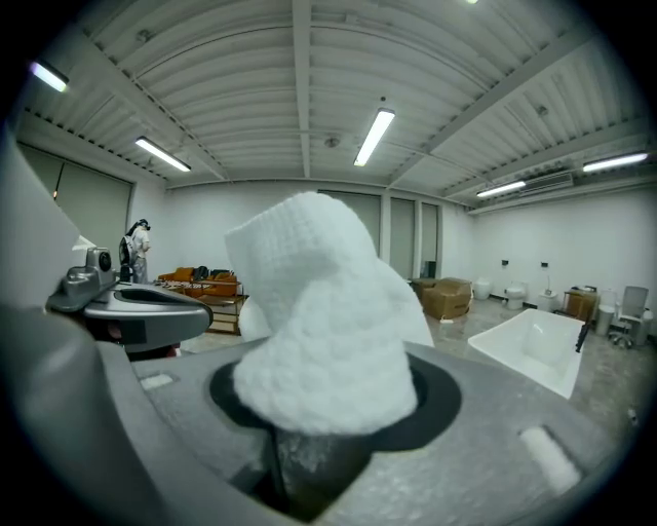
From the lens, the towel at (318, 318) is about 7 centimeters away.
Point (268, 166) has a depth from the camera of 285 centimeters.
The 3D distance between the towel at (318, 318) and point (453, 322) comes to 314 centimeters.
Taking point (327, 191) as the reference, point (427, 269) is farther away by 57 centimeters.
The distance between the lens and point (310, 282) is 7 centimeters.
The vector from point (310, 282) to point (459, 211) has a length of 547 centimeters.
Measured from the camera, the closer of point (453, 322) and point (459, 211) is point (453, 322).
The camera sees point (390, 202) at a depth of 367 centimeters.
